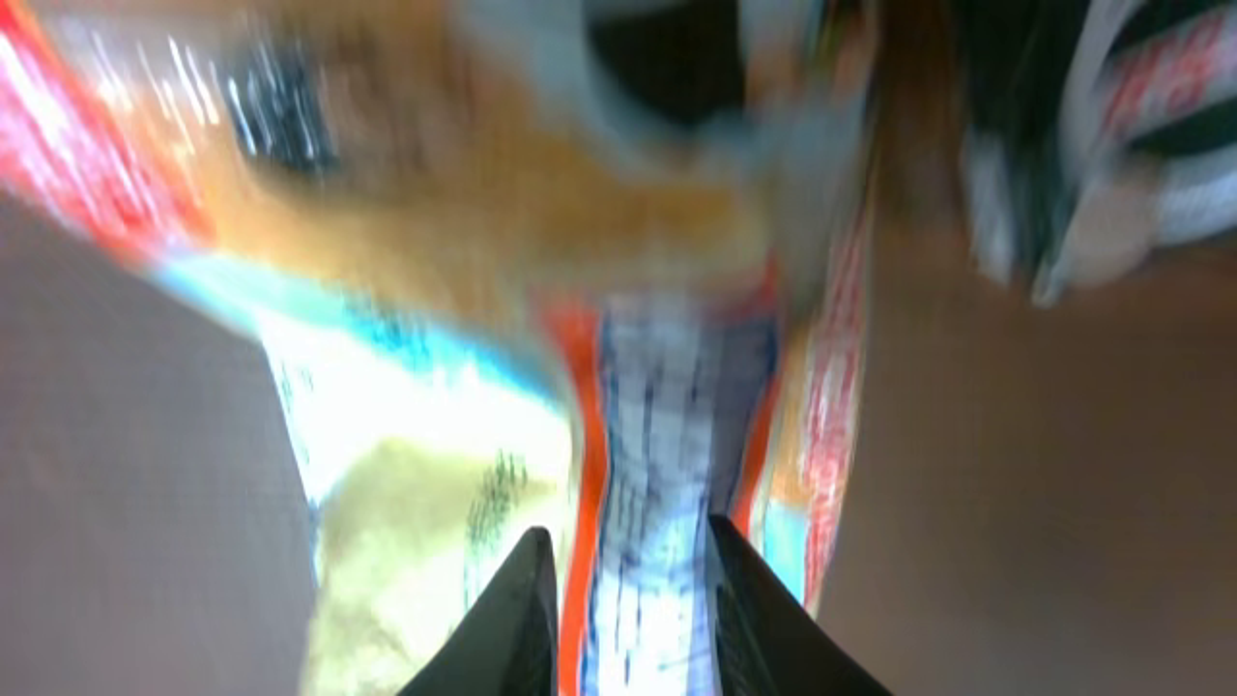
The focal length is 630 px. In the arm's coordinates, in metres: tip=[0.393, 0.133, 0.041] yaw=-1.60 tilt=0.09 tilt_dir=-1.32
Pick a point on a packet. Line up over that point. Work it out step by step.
Packet: pixel (522, 250)
Spot straight below the gripper: (594, 411)
Error right in the picture: about -0.013 m
Error up in the picture: about 0.039 m
Picture right, in the arm's axes = (cos(yaw), sin(yaw)) = (cos(-1.60), sin(-1.60)) = (-0.029, -1.000)
Picture up, in the arm's axes = (-sin(yaw), cos(yaw)) = (1.000, -0.029)
Move = error right * picture right + error up * picture up = -0.013 * (-0.029, -1.000) + 0.039 * (1.000, -0.029) = (0.039, 0.012) m
Goal = tip + move = (0.393, 0.133) + (0.039, 0.012) = (0.432, 0.145) m
Distance to move = sqrt(0.039^2 + 0.012^2) = 0.041 m
Lined up before the move (within 0.02 m)? 0.041 >= 0.02, so no
